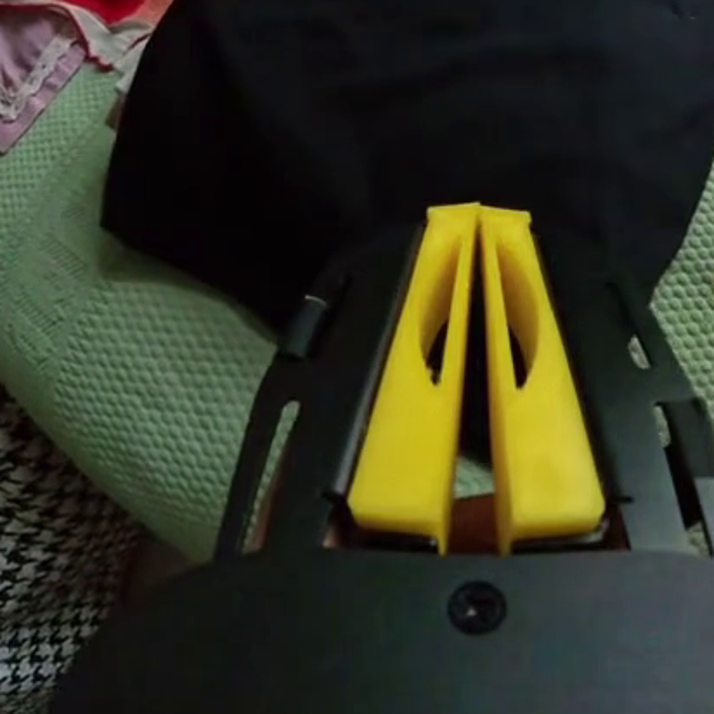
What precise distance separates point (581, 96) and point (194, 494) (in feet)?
0.962

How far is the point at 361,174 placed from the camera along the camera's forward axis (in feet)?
0.714

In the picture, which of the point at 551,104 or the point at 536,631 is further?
the point at 551,104

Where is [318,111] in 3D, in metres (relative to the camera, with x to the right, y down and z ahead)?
(-0.023, -0.114, 0.215)

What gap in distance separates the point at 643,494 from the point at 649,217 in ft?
0.649

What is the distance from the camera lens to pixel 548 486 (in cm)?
6.8

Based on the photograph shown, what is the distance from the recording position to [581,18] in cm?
20.2

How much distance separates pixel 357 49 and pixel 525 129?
9.4 cm

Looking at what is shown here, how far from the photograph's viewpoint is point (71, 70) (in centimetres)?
32.1

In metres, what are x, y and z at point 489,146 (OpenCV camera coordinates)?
(0.060, -0.098, 0.207)

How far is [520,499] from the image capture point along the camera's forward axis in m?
0.067

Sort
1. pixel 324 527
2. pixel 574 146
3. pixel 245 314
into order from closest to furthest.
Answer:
pixel 324 527 < pixel 574 146 < pixel 245 314

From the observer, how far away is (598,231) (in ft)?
0.666

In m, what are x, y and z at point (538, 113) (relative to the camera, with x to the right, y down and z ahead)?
(0.085, -0.117, 0.203)

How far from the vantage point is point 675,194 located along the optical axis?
0.204 metres

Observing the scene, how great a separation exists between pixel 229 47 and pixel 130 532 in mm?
663

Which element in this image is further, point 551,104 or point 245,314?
point 245,314

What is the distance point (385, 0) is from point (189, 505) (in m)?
0.289

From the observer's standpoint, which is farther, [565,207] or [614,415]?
[565,207]

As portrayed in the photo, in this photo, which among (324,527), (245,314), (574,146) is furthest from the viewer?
(245,314)

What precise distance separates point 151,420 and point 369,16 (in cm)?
24.6

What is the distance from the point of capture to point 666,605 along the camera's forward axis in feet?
0.156

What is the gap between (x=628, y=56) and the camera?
0.200m
